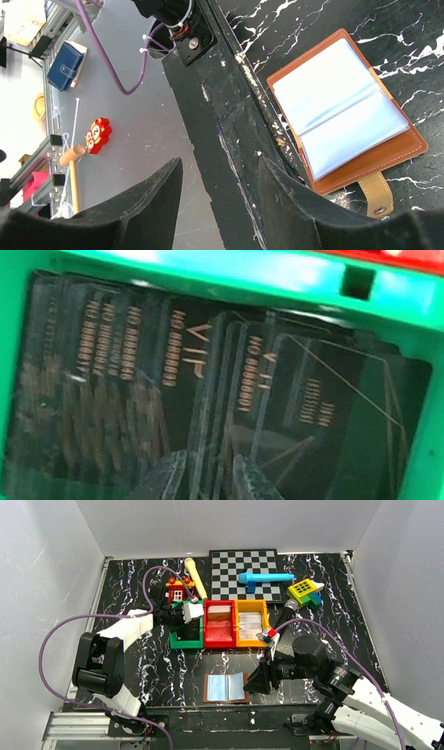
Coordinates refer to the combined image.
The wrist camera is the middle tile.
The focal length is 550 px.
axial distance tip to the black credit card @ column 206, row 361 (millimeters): 43
